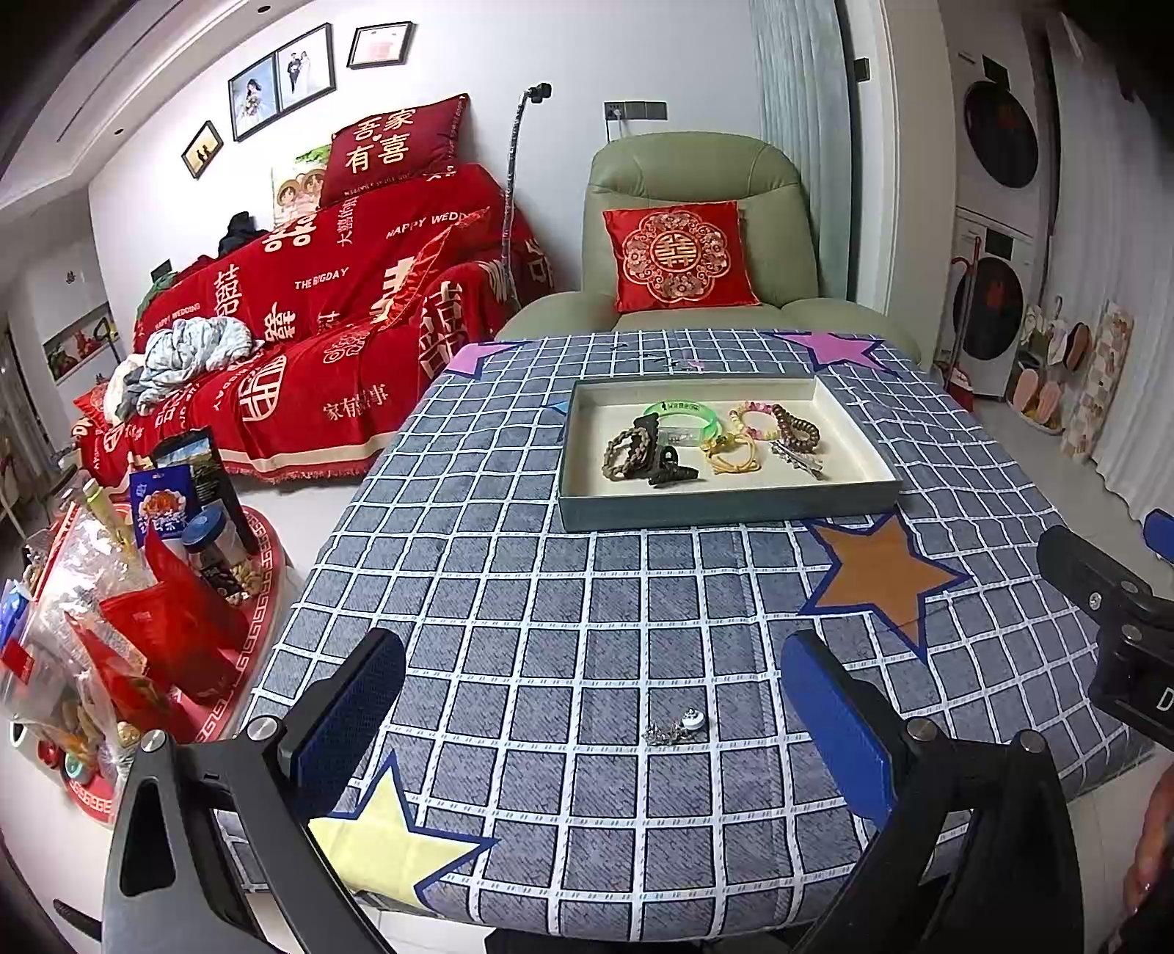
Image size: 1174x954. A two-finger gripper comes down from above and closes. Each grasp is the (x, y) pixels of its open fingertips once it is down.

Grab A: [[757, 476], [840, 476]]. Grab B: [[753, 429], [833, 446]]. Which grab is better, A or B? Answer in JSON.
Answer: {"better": "B", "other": "slips"}

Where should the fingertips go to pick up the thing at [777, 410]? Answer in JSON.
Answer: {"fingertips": [[757, 433], [830, 448]]}

